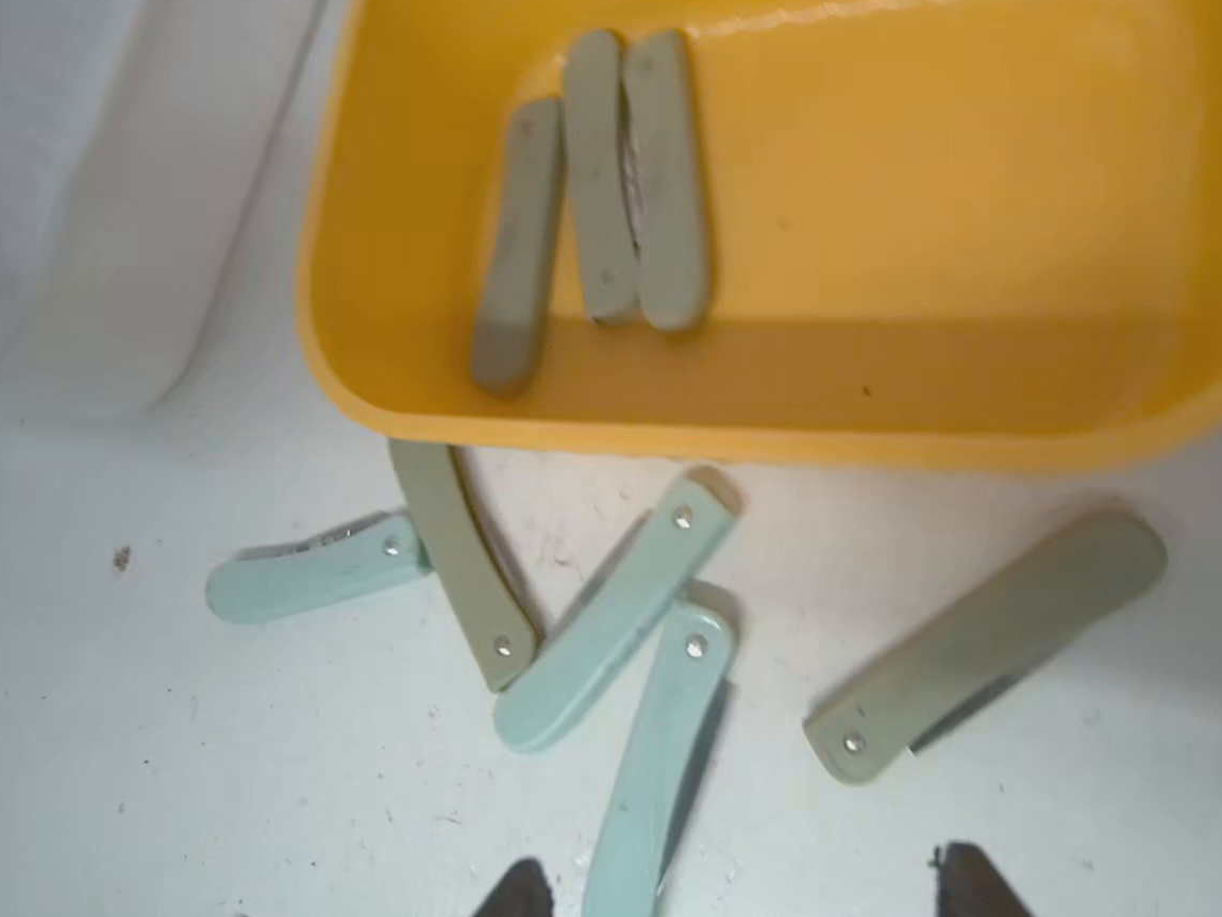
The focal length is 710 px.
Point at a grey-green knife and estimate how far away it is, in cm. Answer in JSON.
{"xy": [987, 646], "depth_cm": 18.3}
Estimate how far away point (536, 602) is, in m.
0.23
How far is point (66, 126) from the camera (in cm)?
36.5
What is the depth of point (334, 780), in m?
0.24
